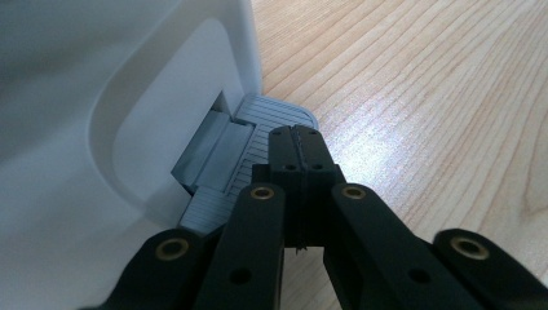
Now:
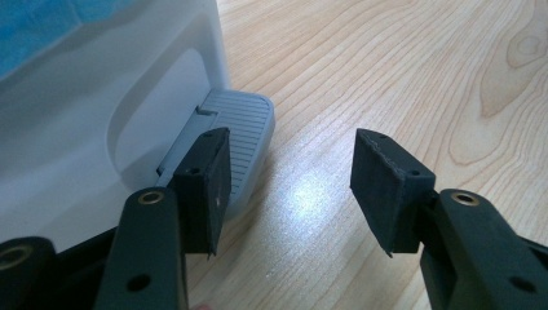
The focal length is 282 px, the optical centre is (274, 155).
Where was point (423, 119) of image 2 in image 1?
[508, 104]
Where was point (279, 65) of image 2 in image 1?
[319, 40]
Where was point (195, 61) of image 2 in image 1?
[219, 33]
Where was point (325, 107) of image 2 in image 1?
[376, 90]
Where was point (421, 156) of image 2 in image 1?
[510, 153]
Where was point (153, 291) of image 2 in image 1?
on the gripper
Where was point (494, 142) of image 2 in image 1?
out of view
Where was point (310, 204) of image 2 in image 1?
hidden
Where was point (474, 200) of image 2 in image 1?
on the gripper
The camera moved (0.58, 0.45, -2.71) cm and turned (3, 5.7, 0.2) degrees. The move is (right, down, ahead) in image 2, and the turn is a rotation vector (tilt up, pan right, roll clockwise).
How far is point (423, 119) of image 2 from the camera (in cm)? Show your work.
Match in image 1: (508, 104)
Lens distortion: small
Corrected for the turn = (508, 104) rotated by (-3, -5.7, -0.2) degrees = (462, 122)
Shift in x = 462 - 423 = 39 px
Pixels from centre = 462 - 274 = 188 px
Depth = (focal length * move right - pixels from centre * move ahead) / shift = (282 * 0.58 - 188 * (-2.71)) / 39 = (163.56 - (-509.48)) / 39 = 673.04 / 39 = 17.3 cm
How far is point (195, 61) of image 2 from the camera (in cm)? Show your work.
Match in image 1: (219, 33)
Lens distortion: small
Corrected for the turn = (219, 33) rotated by (-3, -5.7, -0.2) degrees = (190, 48)
Shift in y = 48 - 61 = -13 px
Pixels from centre = 48 - 155 = -107 px
Depth = (focal length * move down - pixels from centre * move ahead) / shift = (282 * 0.45 - (-107) * (-2.71)) / (-13) = (126.9 - 289.97) / (-13) = -163.07 / (-13) = 12.5 cm
